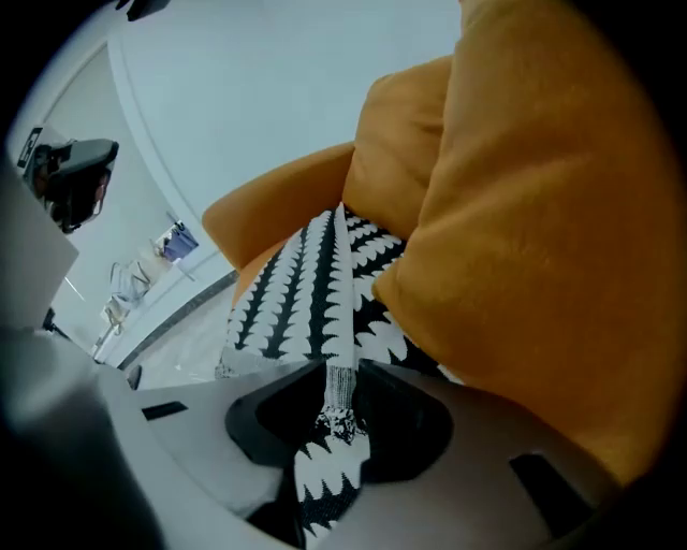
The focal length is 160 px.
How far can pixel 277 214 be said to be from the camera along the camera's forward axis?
41.5 centimetres

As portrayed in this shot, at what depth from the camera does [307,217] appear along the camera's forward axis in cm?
45.6

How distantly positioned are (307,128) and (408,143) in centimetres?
112.9

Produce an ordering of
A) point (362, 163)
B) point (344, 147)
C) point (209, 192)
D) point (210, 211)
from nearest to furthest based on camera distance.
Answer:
1. point (362, 163)
2. point (210, 211)
3. point (344, 147)
4. point (209, 192)

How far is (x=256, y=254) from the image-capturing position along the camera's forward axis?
0.443m

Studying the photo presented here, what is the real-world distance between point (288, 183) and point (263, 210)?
9.8cm

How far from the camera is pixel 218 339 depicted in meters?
0.796

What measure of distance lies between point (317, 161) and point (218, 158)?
3.017ft

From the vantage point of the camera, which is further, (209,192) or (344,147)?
(209,192)

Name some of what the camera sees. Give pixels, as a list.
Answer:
- black-and-white blanket (289, 289)

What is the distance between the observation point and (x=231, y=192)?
36.6cm

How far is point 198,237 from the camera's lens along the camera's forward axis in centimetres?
92.7

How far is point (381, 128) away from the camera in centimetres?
23.5

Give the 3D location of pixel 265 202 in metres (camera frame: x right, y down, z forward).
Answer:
(-0.206, -0.193, 0.386)

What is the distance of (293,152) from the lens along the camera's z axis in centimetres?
94.4

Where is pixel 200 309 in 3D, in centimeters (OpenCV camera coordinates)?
(-122.4, 29.8, 110.5)

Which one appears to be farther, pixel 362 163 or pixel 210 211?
pixel 210 211

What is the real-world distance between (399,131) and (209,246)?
134.8 cm
